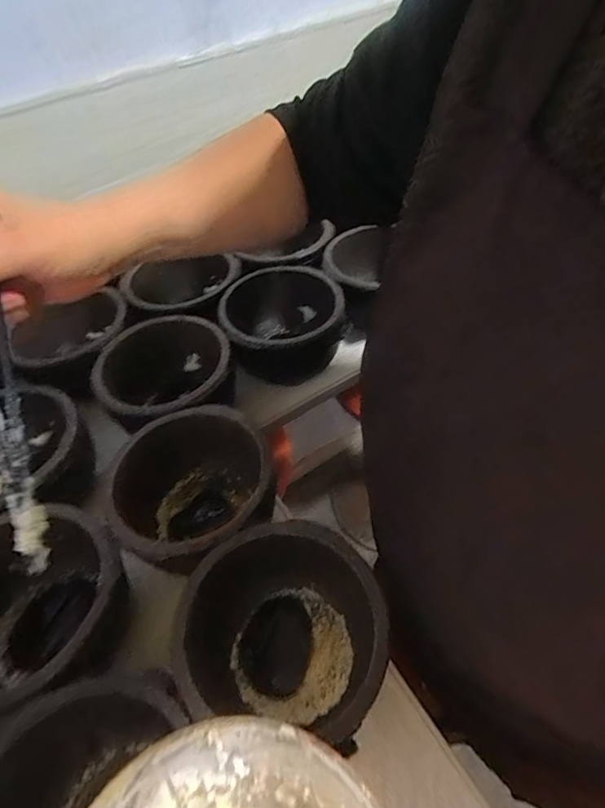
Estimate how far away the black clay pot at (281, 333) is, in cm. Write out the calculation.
Endpoints: (217, 319), (345, 319)
Real size ≈ 15.8 cm
Apparent size = 345 - 217 = 128 px
Focal length ≈ 470 px
Depth = focal length × real size / apparent size = 470 × 15.8 / 128 = 58.0 cm
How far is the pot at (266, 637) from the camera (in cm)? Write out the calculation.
Endpoints: (322, 524), (322, 741)
Real size ≈ 16.4 cm
Apparent size = 741 - 524 = 217 px
Depth = focal length × real size / apparent size = 470 × 16.4 / 217 = 35.5 cm
